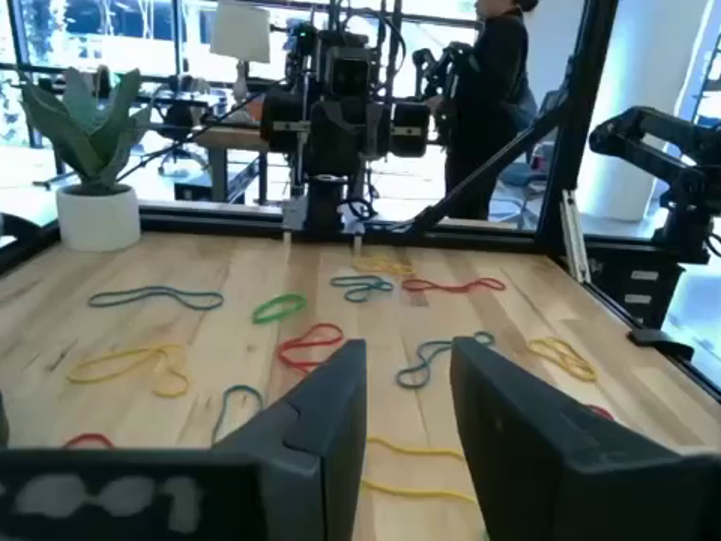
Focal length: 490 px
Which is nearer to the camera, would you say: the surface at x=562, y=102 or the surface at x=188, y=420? surface at x=188, y=420
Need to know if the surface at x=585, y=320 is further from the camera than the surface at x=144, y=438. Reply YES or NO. YES
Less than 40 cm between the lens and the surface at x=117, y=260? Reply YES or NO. NO
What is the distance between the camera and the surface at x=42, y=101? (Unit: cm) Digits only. 57.2
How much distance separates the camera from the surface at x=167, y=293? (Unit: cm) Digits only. 54.9
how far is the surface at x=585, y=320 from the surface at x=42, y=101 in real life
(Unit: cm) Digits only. 68.9
